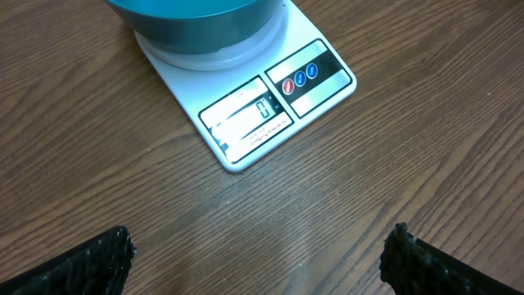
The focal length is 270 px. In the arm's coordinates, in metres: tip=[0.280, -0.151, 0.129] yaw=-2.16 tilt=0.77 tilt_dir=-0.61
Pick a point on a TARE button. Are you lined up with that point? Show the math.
TARE button: at (312, 70)
Spot straight below the gripper: (256, 238)
Error right in the image ≈ 0.050 m
Error up in the image ≈ 0.152 m
Image right, in the arm's axes = (cos(yaw), sin(yaw)) = (cos(-2.16), sin(-2.16)) = (-0.556, -0.831)
Image up, in the arm's axes = (-sin(yaw), cos(yaw)) = (0.831, -0.556)
Move = error right × image right + error up × image up = 0.050 × (-0.556, -0.831) + 0.152 × (0.831, -0.556) = (0.099, -0.126) m
New position = tip + move = (0.280, -0.151) + (0.099, -0.126) = (0.379, -0.277) m
Distance to move = √(0.099² + (-0.126)²) = 0.160 m
Lined up (within 0.02 m)? 0.160 ≥ 0.02, so no
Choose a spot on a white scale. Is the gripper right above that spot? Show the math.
White scale: at (254, 89)
Spot straight below the gripper: (256, 238)
Error right in the image ≈ -0.005 m
Error up in the image ≈ 0.128 m
Image right, in the arm's axes = (cos(yaw), sin(yaw)) = (cos(-2.16), sin(-2.16)) = (-0.556, -0.831)
Image up, in the arm's axes = (-sin(yaw), cos(yaw)) = (0.831, -0.556)
Move = error right × image right + error up × image up = -0.005 × (-0.556, -0.831) + 0.128 × (0.831, -0.556) = (0.109, -0.067) m
New position = tip + move = (0.280, -0.151) + (0.109, -0.067) = (0.389, -0.218) m
Distance to move = √(0.109² + (-0.067)²) = 0.128 m
Lined up (within 0.02 m)? 0.128 ≥ 0.02, so no
